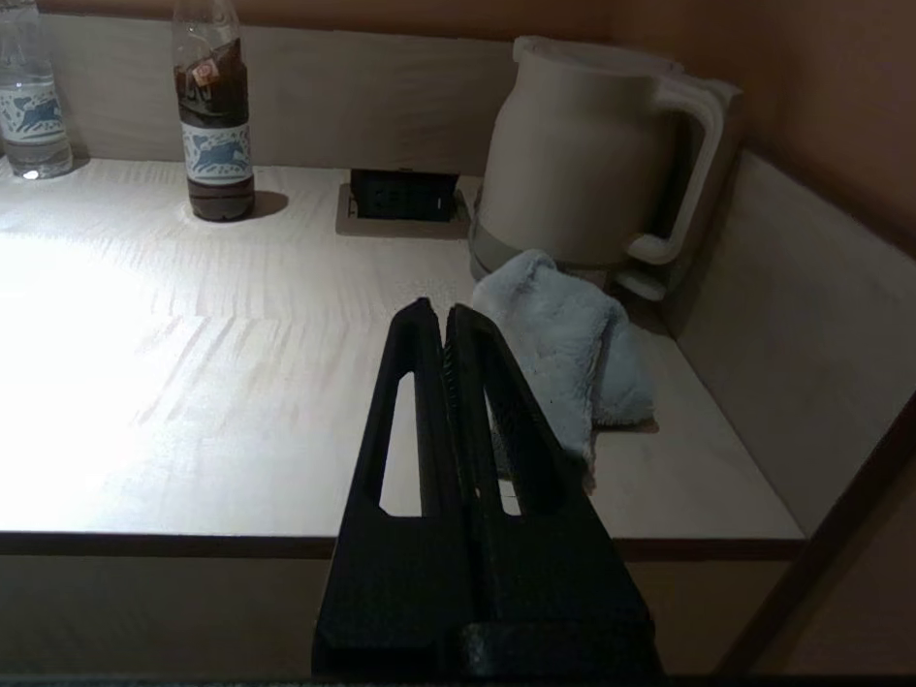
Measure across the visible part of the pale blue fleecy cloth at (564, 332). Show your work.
True span ~ 12.8 cm
Edge pixels: (516, 257), (623, 424)
Apparent span = sqrt((623 - 516)**2 + (424 - 257)**2) = 198 px
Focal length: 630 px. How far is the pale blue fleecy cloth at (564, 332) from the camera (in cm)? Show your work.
Distance = focal length * true span / apparent span = 630 * 12.8 / 198 = 40.7 cm
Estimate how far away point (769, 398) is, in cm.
37.9
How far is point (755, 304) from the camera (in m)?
0.391
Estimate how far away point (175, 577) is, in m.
0.331
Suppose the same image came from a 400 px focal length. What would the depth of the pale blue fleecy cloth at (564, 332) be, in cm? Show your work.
Distance = focal length * true span / apparent span = 400 * 12.8 / 198 = 25.9 cm
